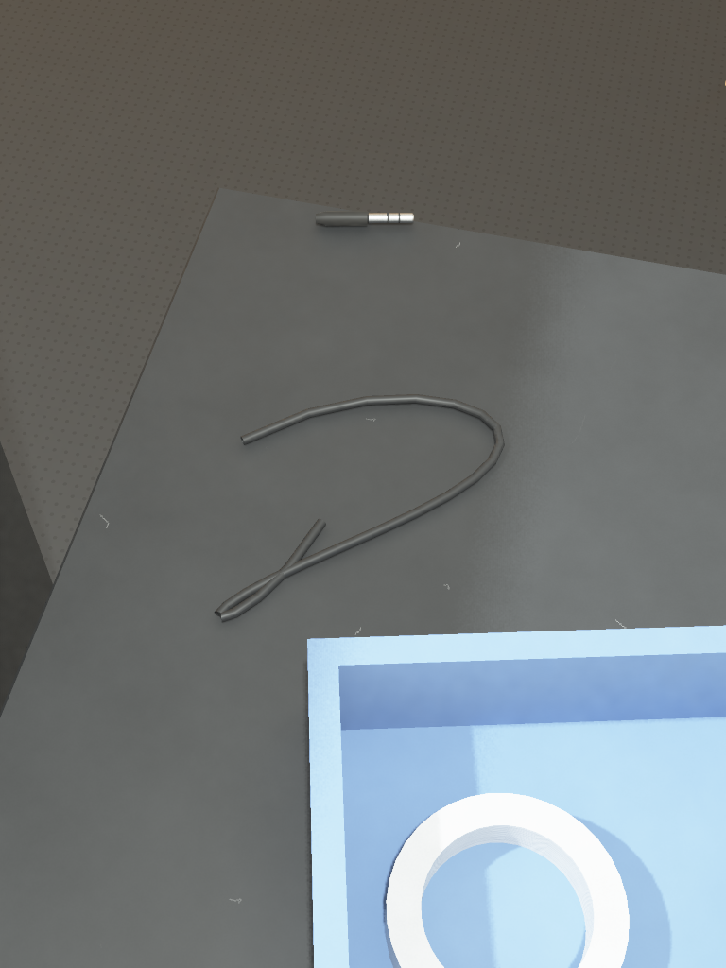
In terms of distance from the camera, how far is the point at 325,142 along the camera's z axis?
81.15 inches

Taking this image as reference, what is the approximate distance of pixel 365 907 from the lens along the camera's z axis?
60.0 centimetres

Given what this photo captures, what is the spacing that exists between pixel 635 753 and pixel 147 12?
191.3 centimetres

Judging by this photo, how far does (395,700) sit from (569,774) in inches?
3.71

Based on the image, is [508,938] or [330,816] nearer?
[330,816]

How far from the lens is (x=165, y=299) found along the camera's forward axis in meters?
1.874

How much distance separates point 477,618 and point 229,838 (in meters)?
0.170

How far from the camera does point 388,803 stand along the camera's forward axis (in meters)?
0.628

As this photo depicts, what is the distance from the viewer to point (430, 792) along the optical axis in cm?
63.1

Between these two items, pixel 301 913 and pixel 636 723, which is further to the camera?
pixel 636 723

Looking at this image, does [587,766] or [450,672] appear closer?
[450,672]

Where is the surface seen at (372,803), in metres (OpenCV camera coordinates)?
(0.005, 0.153, 0.627)

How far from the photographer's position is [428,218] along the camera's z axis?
1970 millimetres

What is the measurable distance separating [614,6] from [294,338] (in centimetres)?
171.0

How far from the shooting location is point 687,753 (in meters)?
0.644

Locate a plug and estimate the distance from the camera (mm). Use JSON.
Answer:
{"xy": [360, 217], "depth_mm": 839}

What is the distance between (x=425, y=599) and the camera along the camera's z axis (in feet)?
2.275

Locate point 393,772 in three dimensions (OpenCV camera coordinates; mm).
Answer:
(15, 140, 636)
